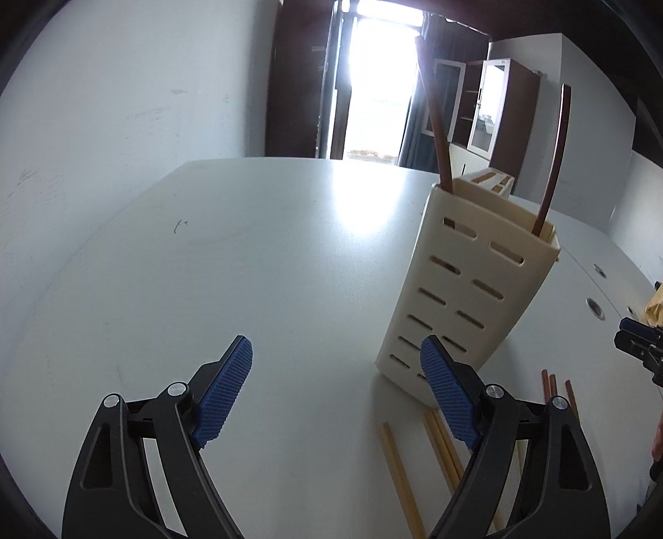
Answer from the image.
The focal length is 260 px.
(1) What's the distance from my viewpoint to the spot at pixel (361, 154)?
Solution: 297cm
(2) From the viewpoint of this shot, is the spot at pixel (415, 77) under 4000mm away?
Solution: Yes
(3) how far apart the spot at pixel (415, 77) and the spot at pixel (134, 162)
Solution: 300cm
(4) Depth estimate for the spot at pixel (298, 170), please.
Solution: 65cm
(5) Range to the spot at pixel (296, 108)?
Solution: 171cm
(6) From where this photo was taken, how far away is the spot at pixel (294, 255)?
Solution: 33cm
